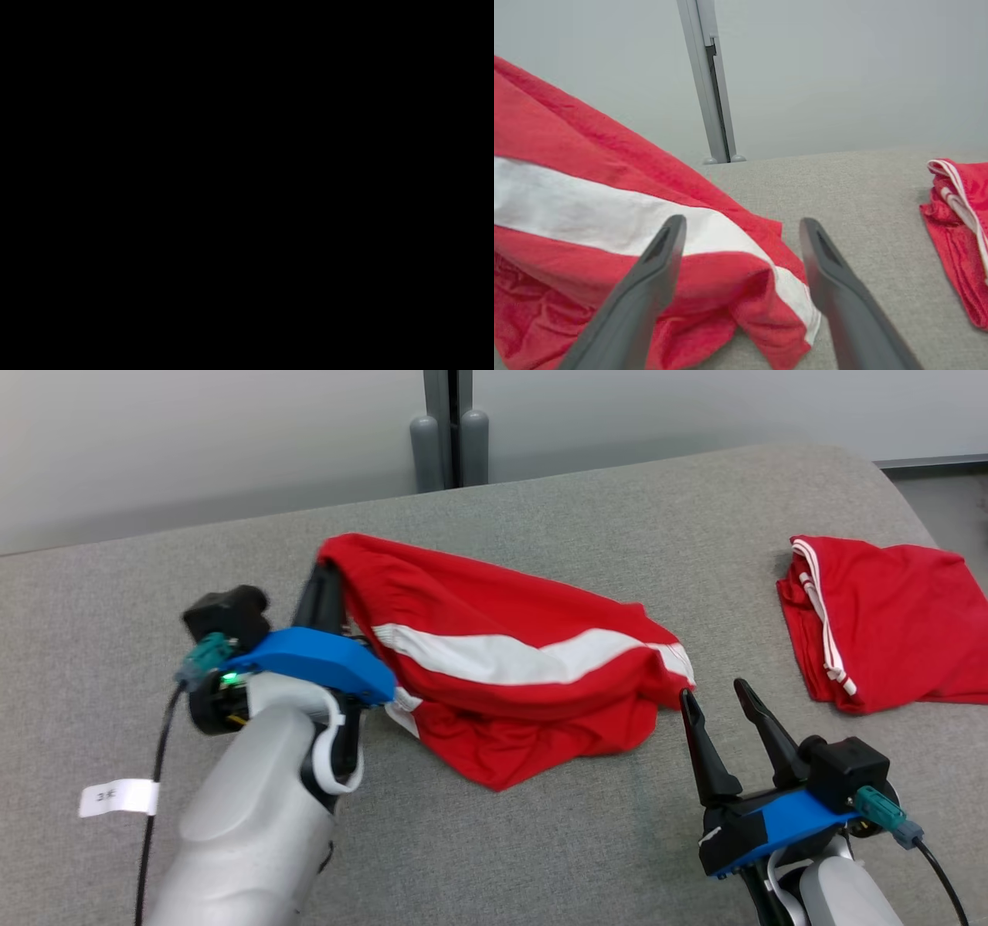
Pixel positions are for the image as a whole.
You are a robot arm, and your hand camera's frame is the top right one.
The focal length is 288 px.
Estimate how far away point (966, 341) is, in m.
0.16
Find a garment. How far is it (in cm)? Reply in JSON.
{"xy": [593, 194], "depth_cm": 16.3}
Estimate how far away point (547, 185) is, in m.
0.16
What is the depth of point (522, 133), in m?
0.16
